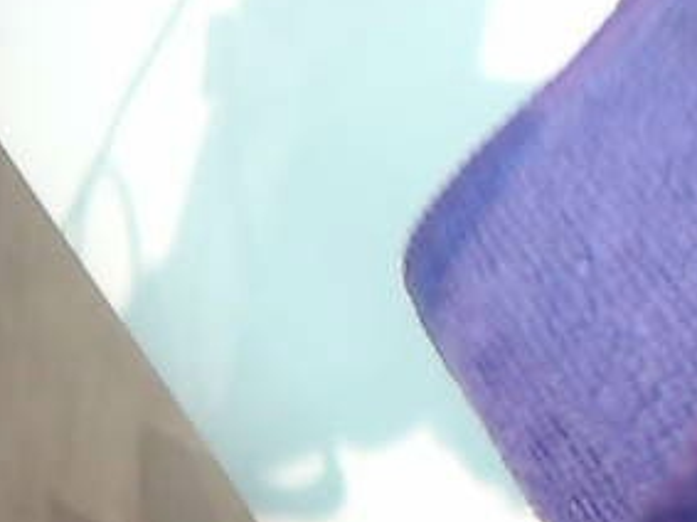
Between pixel column 52, row 134 and pixel column 242, row 407, the one that comes first in depth is pixel column 242, row 407.
Pixel column 144, row 173 sits deeper in the scene than pixel column 254, row 210, by 1.8in.
Measured from the camera, pixel column 163, row 220 is 11.8in away.
The actual distance between pixel column 163, row 220 and pixel column 23, row 476 is close to 86.6in.
In this image, pixel column 23, row 476 is behind pixel column 392, row 508 by roughly 84.2in.
Between pixel column 242, row 407 and pixel column 144, row 173, the distance is 2.8in.
